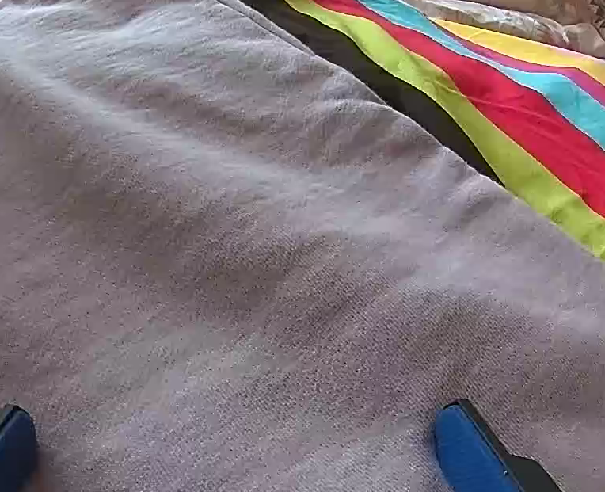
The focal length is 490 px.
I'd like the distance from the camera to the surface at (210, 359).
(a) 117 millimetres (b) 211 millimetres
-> a
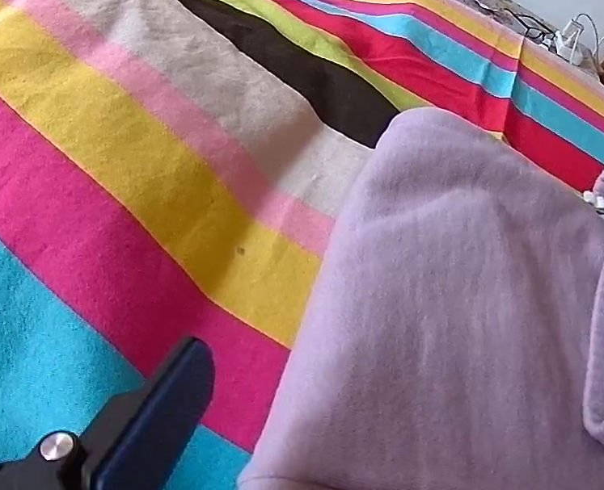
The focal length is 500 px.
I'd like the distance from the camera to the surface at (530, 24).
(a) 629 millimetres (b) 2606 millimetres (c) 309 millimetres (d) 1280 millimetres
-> d
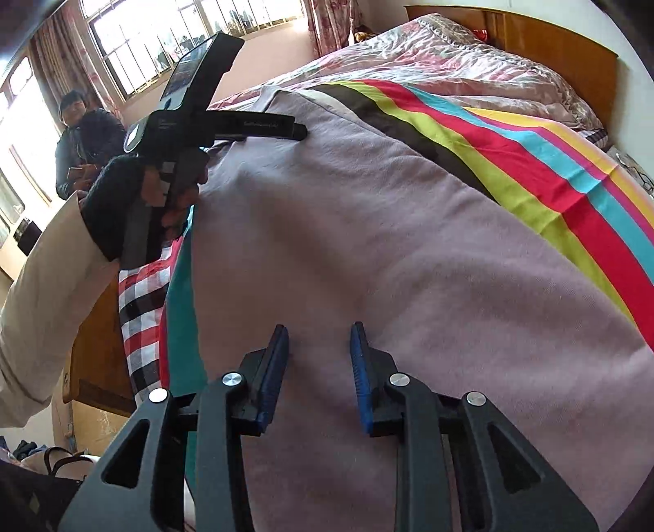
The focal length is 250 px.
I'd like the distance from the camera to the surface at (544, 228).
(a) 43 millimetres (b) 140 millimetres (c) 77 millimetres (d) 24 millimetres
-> b
